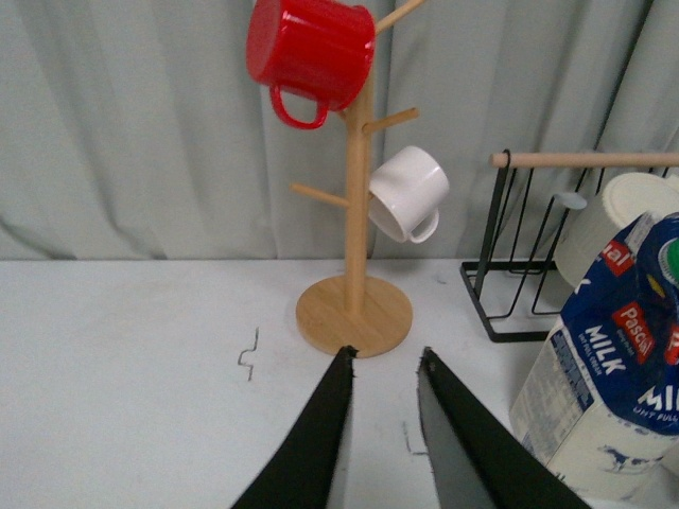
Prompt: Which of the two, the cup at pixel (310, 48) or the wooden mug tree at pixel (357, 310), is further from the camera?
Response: The wooden mug tree.

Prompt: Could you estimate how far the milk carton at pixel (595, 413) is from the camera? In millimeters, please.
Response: 236 mm.

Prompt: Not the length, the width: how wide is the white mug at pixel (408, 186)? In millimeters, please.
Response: 83 mm.

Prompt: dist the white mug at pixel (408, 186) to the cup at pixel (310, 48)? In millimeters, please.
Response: 153 mm.

